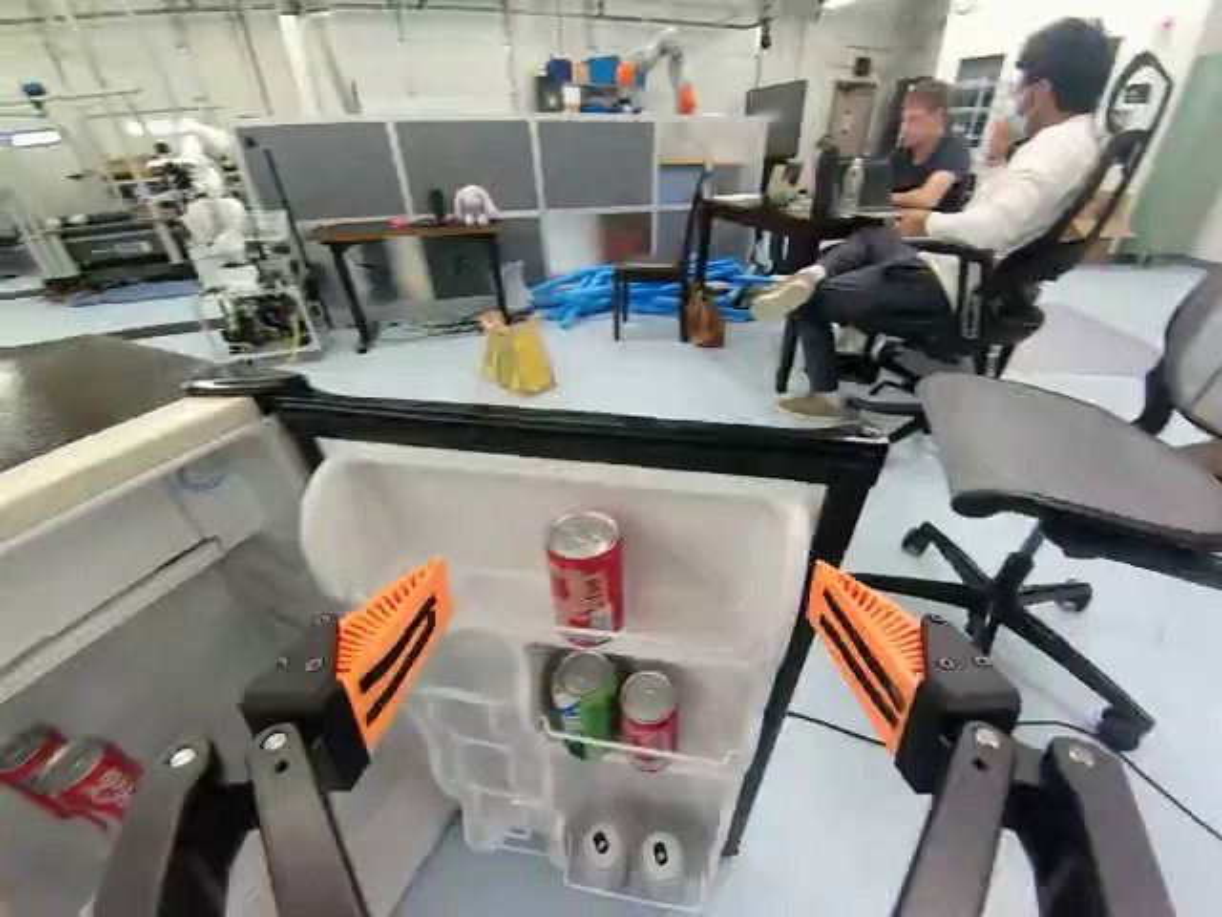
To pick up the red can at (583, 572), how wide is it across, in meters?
approximately 0.056 m
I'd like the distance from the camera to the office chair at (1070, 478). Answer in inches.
approximately 27.8 in
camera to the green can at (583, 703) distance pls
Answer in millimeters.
approximately 433 mm
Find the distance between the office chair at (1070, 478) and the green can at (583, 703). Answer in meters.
approximately 0.817 m
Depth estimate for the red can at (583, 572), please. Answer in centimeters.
approximately 33.0 cm
